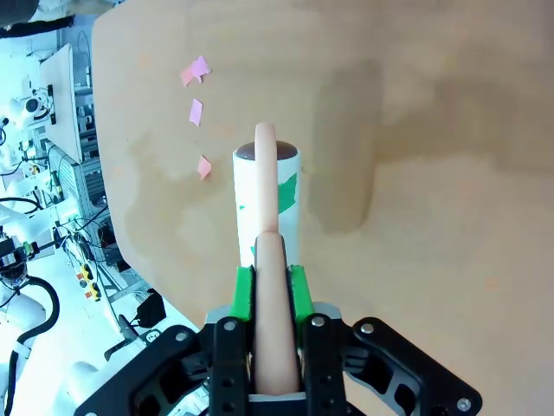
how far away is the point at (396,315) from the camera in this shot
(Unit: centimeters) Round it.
26cm.
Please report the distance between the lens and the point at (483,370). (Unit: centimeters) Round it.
21cm.
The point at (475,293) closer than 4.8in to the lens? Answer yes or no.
No.
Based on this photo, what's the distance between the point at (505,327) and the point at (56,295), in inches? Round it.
32in.
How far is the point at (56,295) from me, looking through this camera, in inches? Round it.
23in.
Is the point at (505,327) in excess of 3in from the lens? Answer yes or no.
Yes.
